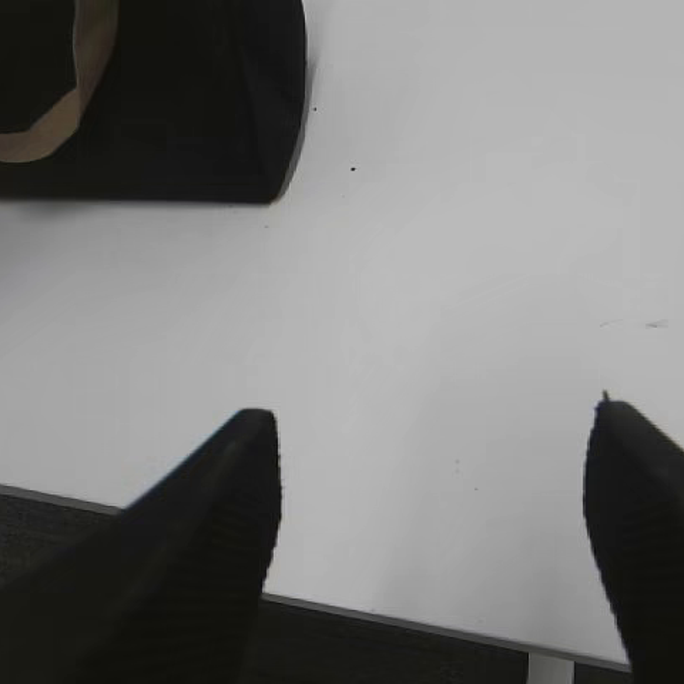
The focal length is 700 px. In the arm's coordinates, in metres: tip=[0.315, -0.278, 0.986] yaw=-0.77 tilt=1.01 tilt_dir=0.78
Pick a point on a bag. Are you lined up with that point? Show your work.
Bag: at (49, 49)
Spot straight below the gripper: (412, 650)
Error right in the image ~ -0.190 m
Error up in the image ~ 0.272 m
Image right, in the arm's axes = (cos(yaw), sin(yaw)) = (cos(-0.77), sin(-0.77)) = (0.718, -0.696)
Image up, in the arm's axes = (-sin(yaw), cos(yaw)) = (0.696, 0.718)
Move = error right * image right + error up * image up = -0.190 * (0.718, -0.696) + 0.272 * (0.696, 0.718) = (0.053, 0.328) m
Target = tip + move = (0.315, -0.278) + (0.053, 0.328) = (0.368, 0.050) m
Length of the move = sqrt(0.053**2 + 0.328**2) = 0.332 m
Lined up (within 0.02 m)? 0.332 >= 0.02, so no
